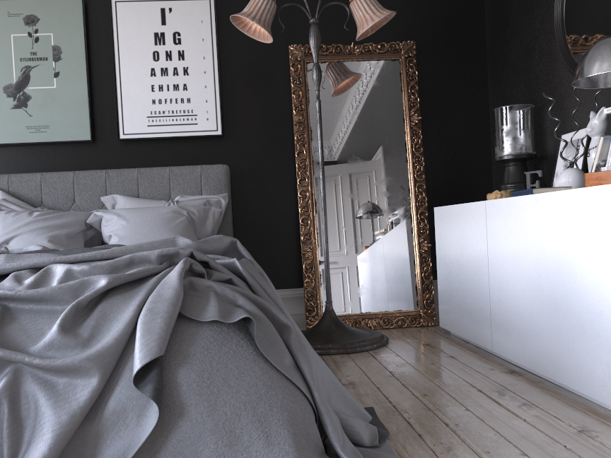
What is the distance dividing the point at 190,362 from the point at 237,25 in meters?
2.91

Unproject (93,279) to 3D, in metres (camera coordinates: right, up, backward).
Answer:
(-0.71, -0.17, -2.09)

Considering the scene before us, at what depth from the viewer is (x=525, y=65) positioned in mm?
4386

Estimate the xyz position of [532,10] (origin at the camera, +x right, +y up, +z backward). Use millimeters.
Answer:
(1506, 1449, -4248)

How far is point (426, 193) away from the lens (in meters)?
4.96

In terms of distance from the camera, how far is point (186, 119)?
15.5ft

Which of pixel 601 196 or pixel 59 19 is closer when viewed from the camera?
pixel 601 196

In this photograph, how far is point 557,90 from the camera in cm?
397

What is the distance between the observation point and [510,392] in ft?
9.21

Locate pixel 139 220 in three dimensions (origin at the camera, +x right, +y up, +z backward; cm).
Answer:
(-107, 5, -403)

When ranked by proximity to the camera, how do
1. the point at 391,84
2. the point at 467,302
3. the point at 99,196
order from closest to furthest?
the point at 467,302 < the point at 99,196 < the point at 391,84

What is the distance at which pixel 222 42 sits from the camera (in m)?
4.81

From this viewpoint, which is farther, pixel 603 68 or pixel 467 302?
pixel 467 302

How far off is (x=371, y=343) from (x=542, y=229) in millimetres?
1467

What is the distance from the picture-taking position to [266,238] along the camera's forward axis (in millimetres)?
4830

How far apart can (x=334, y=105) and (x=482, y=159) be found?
4.11ft

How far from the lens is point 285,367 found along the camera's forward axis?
206 centimetres

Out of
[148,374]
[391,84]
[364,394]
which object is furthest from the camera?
[391,84]

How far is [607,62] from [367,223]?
2.58m

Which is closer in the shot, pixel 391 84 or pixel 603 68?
pixel 603 68

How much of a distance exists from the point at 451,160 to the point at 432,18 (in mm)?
1119

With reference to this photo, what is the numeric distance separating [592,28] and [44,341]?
321cm

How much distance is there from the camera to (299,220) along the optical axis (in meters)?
4.70
